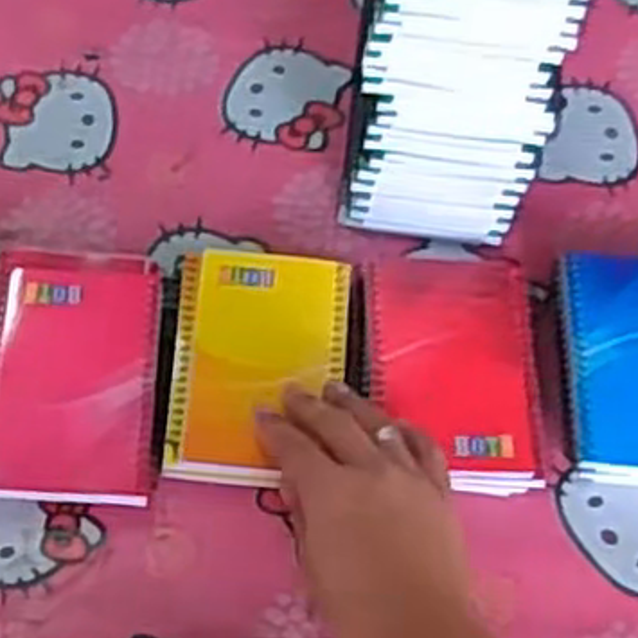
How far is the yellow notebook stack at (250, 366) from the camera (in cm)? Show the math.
Endpoints: (256, 252), (256, 488)
Physical size ≈ 12.6 cm
Size in pixels = 488 − 252 = 236 px
Focal length ≈ 1230 px
Depth = focal length × physical size / size in pixels = 1230 × 12.6 / 236 = 65.7 cm
